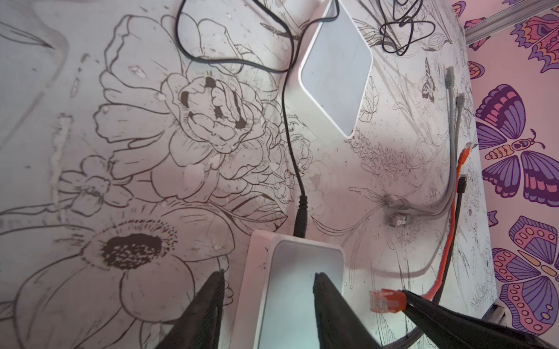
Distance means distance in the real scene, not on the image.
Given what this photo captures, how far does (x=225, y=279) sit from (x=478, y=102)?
85.1 cm

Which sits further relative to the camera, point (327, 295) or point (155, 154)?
point (155, 154)

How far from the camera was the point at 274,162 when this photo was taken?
143 mm

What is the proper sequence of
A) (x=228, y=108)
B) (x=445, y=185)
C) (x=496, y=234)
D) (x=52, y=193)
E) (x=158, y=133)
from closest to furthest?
(x=52, y=193), (x=158, y=133), (x=228, y=108), (x=445, y=185), (x=496, y=234)

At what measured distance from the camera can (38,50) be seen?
0.075m

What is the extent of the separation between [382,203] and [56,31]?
0.272 metres

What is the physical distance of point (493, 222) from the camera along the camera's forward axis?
0.588 metres

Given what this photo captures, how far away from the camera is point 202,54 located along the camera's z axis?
117 millimetres

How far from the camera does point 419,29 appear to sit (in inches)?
14.62

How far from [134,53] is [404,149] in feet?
1.003

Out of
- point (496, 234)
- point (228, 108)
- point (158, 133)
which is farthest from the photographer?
point (496, 234)

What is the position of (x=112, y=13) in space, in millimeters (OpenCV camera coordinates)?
(-80, -72, 90)

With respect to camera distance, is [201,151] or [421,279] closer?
[201,151]

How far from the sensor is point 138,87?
0.095 m

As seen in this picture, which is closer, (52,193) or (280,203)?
(52,193)

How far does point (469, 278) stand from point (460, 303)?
0.256ft

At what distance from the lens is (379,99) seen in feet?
0.825

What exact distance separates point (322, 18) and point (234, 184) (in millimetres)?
136

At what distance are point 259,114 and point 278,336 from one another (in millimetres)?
123

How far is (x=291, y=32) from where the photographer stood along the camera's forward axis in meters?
0.165

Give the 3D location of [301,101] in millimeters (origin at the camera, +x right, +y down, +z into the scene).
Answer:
(15, -49, 146)

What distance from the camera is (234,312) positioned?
0.117 m

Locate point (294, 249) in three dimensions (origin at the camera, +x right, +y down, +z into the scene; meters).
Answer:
(0.008, 0.041, 0.120)
